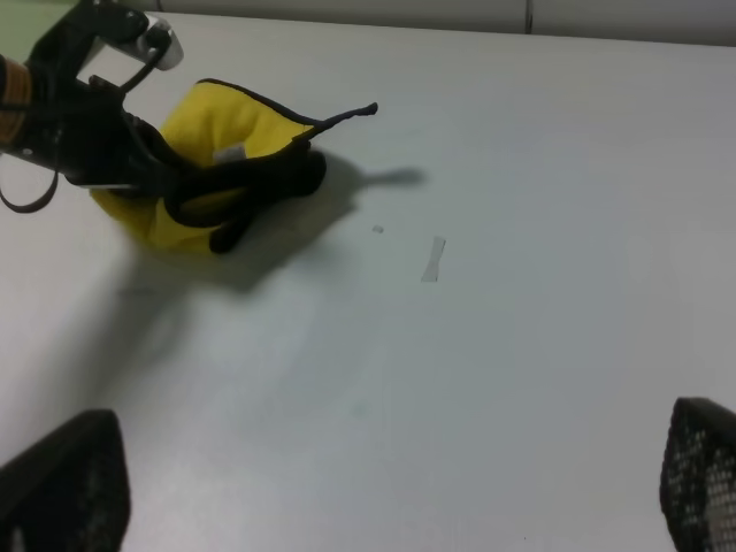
Prompt: how far the towel near column 212, row 138 from gripper fingers
Measure in cm.
Response: Approximately 40.8 cm.

